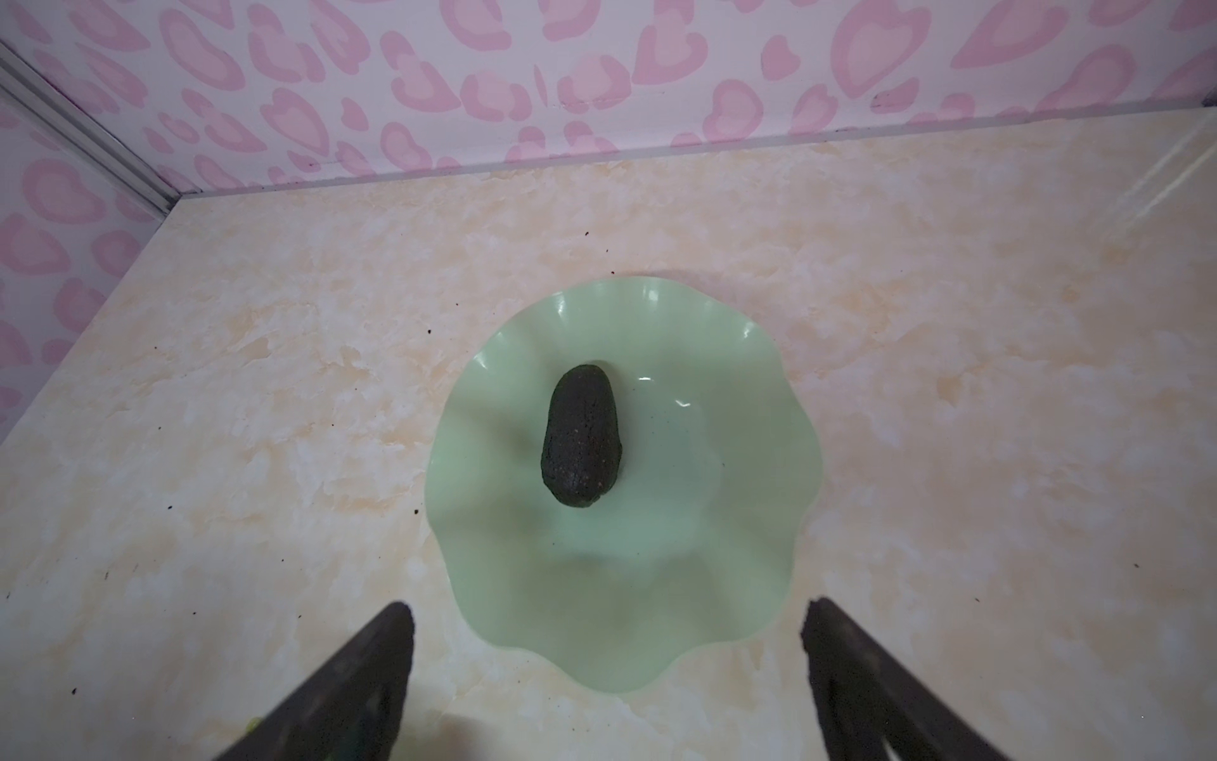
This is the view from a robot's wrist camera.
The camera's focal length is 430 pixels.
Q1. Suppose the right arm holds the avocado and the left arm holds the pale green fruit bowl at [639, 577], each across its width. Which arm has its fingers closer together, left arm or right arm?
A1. right arm

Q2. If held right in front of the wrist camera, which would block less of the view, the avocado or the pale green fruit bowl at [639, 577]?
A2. the avocado

